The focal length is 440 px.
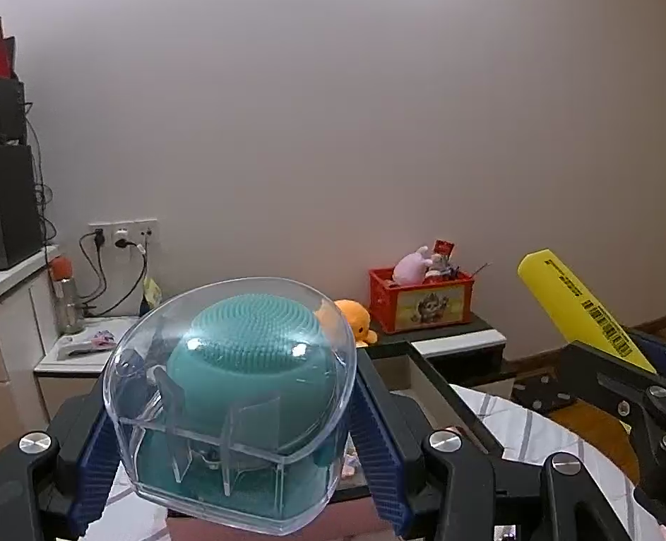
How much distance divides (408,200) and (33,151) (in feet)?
4.388

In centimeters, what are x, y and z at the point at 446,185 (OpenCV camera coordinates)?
(43.1, -30.5, 156.2)

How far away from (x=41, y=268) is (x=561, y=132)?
6.765ft

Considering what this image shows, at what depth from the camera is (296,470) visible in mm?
84

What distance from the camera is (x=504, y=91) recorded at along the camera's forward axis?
1.530m

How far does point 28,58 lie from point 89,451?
1.612m

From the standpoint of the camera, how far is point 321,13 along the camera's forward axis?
4.272 feet

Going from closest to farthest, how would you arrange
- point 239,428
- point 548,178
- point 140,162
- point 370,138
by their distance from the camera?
1. point 239,428
2. point 140,162
3. point 370,138
4. point 548,178

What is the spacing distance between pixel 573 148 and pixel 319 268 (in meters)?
1.254

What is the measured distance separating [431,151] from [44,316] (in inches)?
56.24

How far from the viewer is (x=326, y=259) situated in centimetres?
152.3

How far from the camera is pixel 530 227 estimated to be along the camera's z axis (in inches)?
66.96

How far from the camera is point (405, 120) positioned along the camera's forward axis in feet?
4.806

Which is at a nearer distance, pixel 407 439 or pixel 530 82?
pixel 407 439

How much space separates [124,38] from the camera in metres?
1.168

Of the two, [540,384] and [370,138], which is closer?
[370,138]

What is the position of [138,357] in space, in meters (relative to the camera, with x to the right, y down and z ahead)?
(-0.041, 0.019, 0.086)

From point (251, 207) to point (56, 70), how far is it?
2.761 ft

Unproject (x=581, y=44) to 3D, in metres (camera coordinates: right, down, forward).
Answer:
(1.213, -0.972, 1.569)

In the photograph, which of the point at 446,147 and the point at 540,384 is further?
the point at 540,384

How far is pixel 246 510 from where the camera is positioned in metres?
0.082

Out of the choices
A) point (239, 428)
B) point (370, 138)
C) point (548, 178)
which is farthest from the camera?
point (548, 178)

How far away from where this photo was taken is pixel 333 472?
0.096 metres
